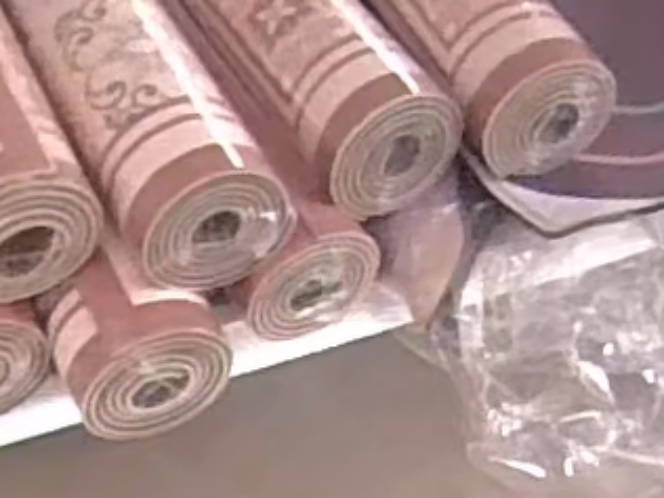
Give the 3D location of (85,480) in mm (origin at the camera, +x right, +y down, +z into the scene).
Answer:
(-181, 170, 882)

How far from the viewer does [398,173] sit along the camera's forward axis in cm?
74.8

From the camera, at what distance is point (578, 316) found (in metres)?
0.80

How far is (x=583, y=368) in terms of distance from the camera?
803 mm

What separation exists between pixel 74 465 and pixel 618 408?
394 millimetres

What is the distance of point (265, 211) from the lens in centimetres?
68.1

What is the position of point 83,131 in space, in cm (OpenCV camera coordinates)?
(-14.7, -7.0, 70.4)

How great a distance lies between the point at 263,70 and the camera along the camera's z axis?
30.23 inches

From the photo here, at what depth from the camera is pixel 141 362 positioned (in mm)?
670

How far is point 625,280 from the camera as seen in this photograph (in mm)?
781

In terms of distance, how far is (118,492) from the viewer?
0.88m

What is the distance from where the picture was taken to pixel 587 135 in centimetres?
76.7

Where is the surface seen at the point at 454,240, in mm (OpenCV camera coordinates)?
(78, -6, 758)

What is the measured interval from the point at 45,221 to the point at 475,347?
0.26 m
